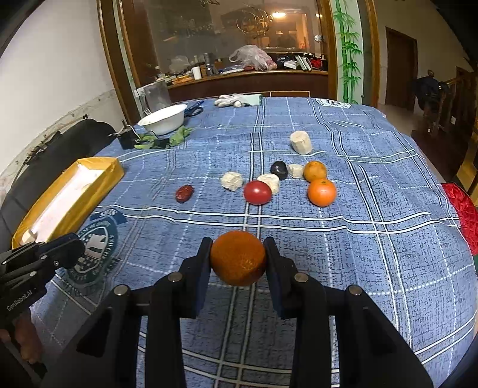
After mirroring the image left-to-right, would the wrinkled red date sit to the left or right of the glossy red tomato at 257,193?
Right.
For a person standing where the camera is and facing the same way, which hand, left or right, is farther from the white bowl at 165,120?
Right.
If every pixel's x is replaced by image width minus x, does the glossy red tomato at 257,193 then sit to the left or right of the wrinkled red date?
Left.
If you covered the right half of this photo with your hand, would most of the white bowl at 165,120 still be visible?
Yes.
